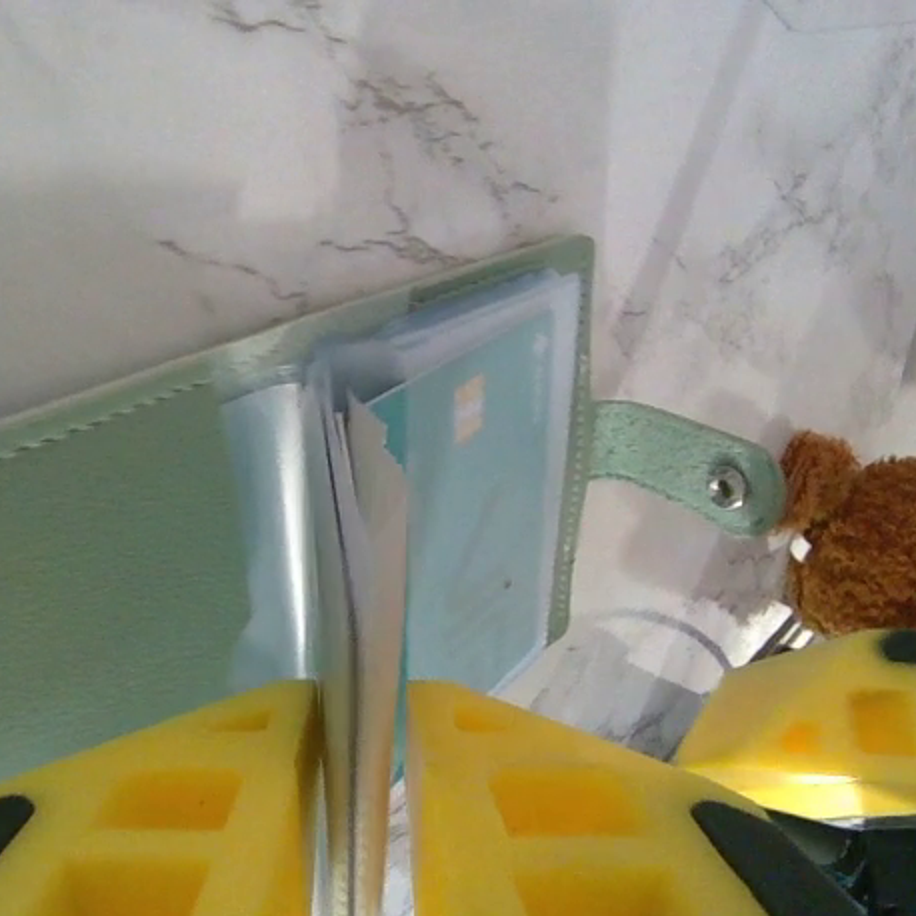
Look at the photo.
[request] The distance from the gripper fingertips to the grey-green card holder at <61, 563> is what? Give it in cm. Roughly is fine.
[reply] 4 centimetres.
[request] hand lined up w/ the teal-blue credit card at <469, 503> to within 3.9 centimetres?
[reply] Yes.
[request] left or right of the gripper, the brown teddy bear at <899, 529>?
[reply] Right.
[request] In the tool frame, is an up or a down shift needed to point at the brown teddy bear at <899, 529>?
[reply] Down.
